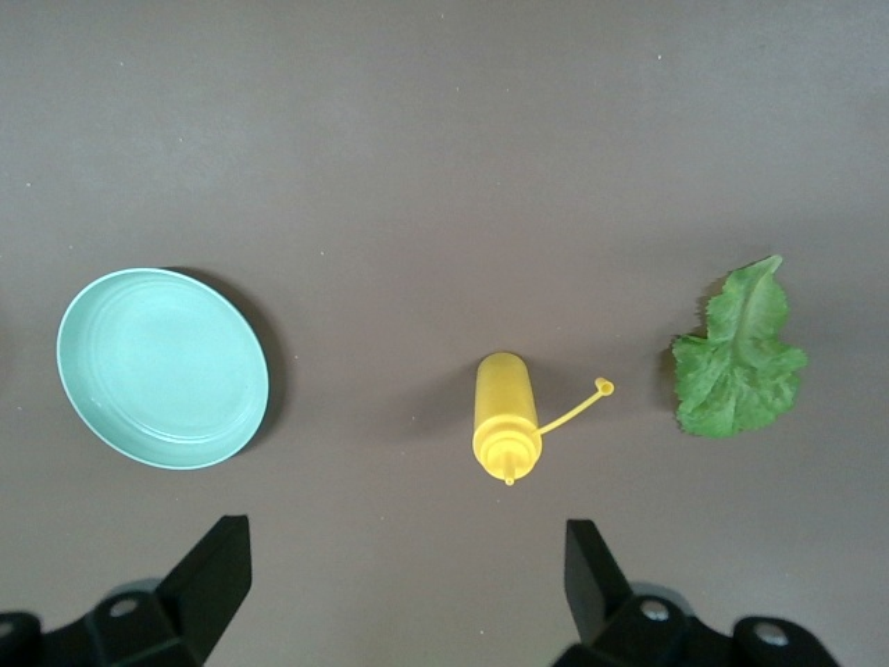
The lateral move that lines the hand up with the mint green plate at (161, 364) is 0.26 m to the left.
Measured sideways from the fingers, the position of the leaf at (736, 374) is 0.27 m to the right.
To bring the tool in line with the yellow squeeze bottle at (507, 441), nudge it right.
Depth-wise, along the approach, the yellow squeeze bottle at (507, 441) lies in front of the fingers by 0.19 m.
The remaining forward travel before the fingers are even with the mint green plate at (161, 364) is 0.35 m.
The fingertips would come level with the leaf at (736, 374) after a forward move of 0.31 m.
